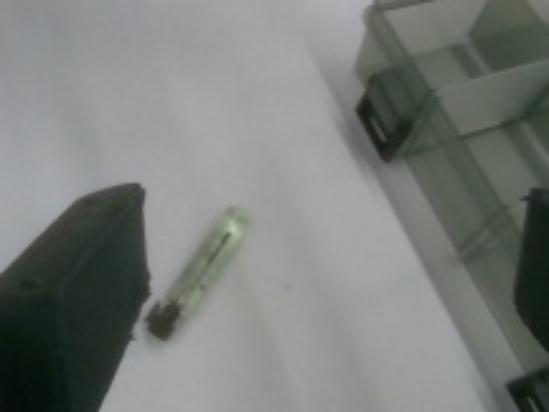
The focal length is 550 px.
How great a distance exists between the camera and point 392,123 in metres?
0.205

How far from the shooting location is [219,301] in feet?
0.636

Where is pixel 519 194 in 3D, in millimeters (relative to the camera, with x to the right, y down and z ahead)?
(102, -5, 227)

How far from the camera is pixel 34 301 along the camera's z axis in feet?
0.208

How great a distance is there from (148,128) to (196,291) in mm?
72

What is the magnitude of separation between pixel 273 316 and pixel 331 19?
147mm

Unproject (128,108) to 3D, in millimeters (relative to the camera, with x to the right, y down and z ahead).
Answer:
(-60, -40, 225)

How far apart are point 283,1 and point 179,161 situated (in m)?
0.102

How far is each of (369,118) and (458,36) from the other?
69mm

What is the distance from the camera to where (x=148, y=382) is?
0.589ft

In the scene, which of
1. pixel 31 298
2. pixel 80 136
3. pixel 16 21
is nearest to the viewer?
pixel 31 298

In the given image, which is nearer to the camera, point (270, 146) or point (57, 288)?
point (57, 288)

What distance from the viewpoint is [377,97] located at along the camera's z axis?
211mm

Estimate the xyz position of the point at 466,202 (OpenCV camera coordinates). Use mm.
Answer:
(68, -1, 194)

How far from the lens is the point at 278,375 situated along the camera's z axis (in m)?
0.185

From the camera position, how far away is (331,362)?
189mm

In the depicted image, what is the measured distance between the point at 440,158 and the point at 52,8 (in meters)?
0.180

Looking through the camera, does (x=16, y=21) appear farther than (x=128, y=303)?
Yes

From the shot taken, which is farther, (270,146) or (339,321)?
(270,146)

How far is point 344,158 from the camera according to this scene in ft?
0.740

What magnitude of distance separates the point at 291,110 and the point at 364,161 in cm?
3.8

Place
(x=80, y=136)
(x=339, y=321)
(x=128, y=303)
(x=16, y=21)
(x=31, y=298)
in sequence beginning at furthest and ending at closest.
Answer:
1. (x=16, y=21)
2. (x=80, y=136)
3. (x=339, y=321)
4. (x=128, y=303)
5. (x=31, y=298)

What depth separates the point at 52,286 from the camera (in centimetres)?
6.5
